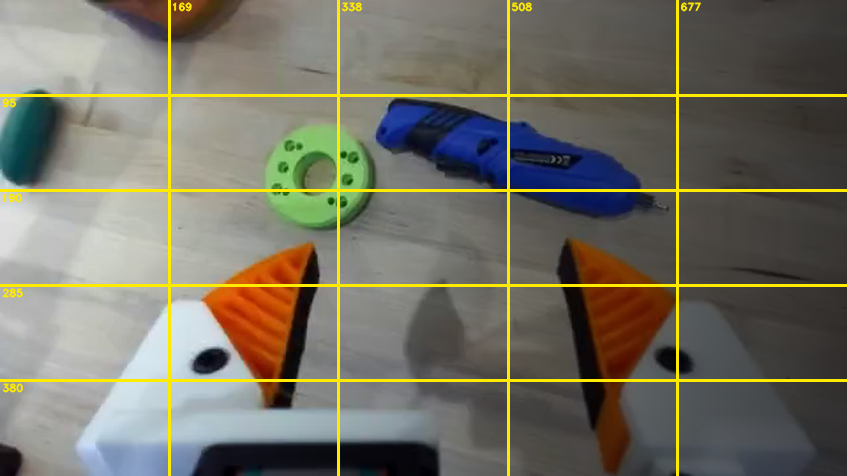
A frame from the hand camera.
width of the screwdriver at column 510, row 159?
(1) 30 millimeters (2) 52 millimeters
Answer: (2)
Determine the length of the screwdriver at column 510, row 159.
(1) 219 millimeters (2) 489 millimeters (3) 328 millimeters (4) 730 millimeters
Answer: (1)
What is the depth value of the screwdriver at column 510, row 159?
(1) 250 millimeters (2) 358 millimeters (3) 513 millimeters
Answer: (2)
